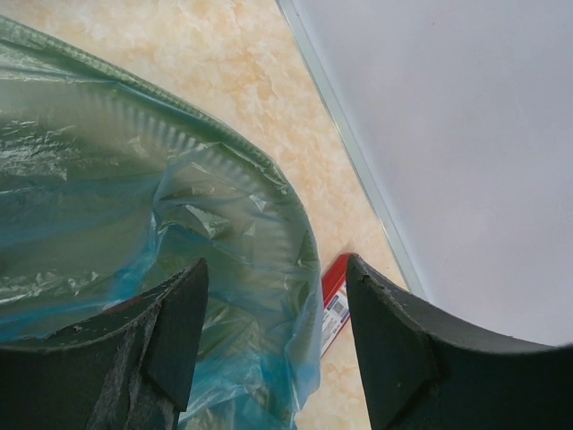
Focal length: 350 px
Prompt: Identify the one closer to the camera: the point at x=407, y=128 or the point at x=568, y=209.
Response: the point at x=568, y=209

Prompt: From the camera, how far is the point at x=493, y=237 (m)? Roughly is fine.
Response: 0.44 m

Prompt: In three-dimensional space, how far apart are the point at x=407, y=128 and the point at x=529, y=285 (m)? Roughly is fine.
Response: 0.25 m

